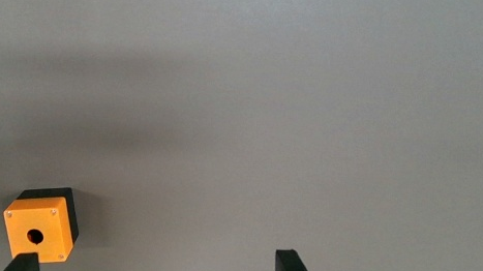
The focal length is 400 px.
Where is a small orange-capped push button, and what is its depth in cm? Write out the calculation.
Location: (40, 218)
Edges: (39, 189), (43, 261)
Apparent size = √((43 - 39)² + (261 - 189)²) = 72 px
Real size ≈ 9.6 cm
Distance = focal length × real size / apparent size = 400 × 9.6 / 72 = 53.3 cm
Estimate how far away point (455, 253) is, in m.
0.577
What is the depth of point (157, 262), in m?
0.589
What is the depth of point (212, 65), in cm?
51.9
